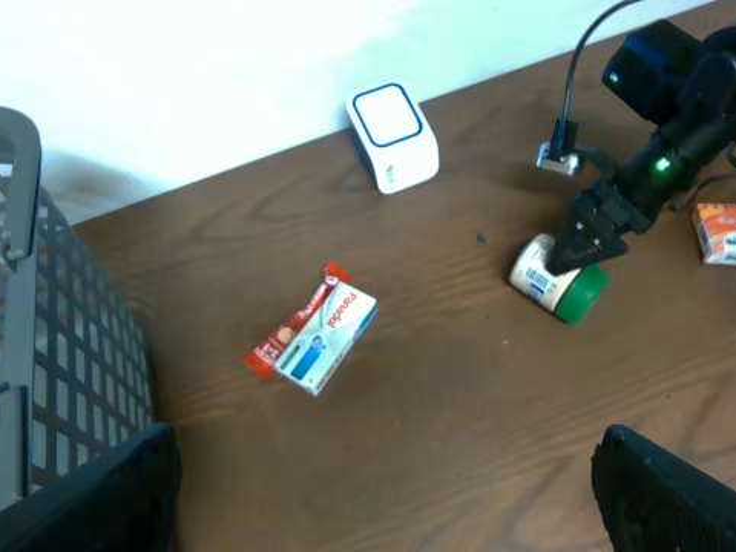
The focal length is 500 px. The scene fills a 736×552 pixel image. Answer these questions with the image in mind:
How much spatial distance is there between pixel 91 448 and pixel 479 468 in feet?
1.07

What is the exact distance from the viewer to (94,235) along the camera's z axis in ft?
2.25

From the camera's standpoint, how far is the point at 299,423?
0.51 metres

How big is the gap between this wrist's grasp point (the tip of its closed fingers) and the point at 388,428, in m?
0.42

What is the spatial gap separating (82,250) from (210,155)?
30.5 centimetres

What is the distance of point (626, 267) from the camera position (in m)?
0.57

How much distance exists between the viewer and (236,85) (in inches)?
24.97

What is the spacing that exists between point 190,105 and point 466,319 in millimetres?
433

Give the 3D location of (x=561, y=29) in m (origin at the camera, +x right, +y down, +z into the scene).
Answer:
(0.299, -0.379, 0.753)

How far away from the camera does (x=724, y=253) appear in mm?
529

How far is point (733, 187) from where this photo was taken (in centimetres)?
61.0

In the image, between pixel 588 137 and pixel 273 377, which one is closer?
pixel 273 377

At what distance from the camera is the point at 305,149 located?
2.397 ft

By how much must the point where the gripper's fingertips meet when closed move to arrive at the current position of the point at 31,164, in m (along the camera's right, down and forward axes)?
(-0.229, -0.109, 0.245)

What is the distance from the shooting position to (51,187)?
2.141 feet

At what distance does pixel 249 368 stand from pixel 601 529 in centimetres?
37.8

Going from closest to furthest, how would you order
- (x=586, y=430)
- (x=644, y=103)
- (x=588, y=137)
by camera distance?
(x=644, y=103) → (x=586, y=430) → (x=588, y=137)

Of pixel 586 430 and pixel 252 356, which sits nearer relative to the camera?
pixel 586 430

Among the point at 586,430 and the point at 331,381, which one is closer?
the point at 586,430

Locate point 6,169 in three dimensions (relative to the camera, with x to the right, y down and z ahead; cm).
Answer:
(-29.2, -8.6, 40.8)

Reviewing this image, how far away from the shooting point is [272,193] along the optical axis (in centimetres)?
69.0

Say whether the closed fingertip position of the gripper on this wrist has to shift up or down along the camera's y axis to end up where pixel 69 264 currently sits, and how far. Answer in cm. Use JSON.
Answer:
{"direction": "up", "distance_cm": 4.3}

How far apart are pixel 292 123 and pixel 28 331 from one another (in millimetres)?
501

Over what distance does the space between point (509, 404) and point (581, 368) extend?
86 mm

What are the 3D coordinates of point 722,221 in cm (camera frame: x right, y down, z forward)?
(40.2, -6.2, 54.8)

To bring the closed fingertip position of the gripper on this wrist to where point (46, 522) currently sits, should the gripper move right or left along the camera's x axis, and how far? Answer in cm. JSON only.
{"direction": "left", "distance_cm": 4.2}

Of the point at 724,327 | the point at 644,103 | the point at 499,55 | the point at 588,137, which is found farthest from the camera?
the point at 499,55
